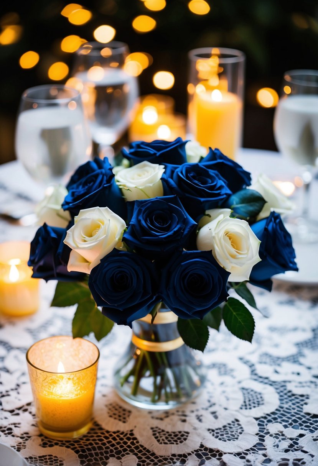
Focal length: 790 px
Q: how far the stemmed glass at (x=106, y=89) from the clear glass vase at (x=158, y=365)
Report lengths in mm. Format: JSON
A: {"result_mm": 500}
Q: how far the gold ribbon on vase at (x=157, y=344) from the tea light candle at (x=63, y=384)
Report lengths in mm. Format: JSON
A: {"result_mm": 103}
Q: how far the rose bouquet at (x=161, y=250) from pixel (x=101, y=327)
Report lengths in mm. Format: JSON
A: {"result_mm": 131}
Q: how far pixel (x=264, y=304) from pixel (x=256, y=215)
Report lengths in mm. Format: JSON
A: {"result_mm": 199}
Q: Camera-to-stemmed glass at (x=106, y=89) range in mm? Format: JSON
A: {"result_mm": 1126}
Q: Range to the rose bouquet at (x=161, y=250) in mm? Format: JSON
A: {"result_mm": 660}
Q: Checking: how far is the tea light candle at (x=63, y=384) from my camera right now in mm? Format: JSON
A: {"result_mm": 708}
Q: How much distance separates the camera from pixel (x=60, y=154) in mm? Format: JSON
A: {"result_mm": 969}
